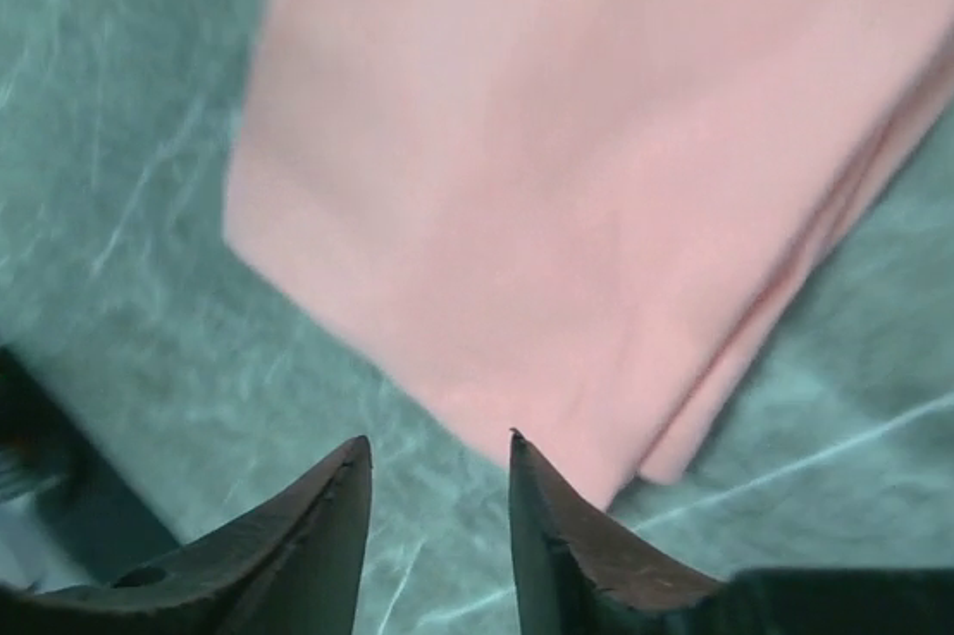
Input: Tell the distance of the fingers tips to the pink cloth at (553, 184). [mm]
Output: 124
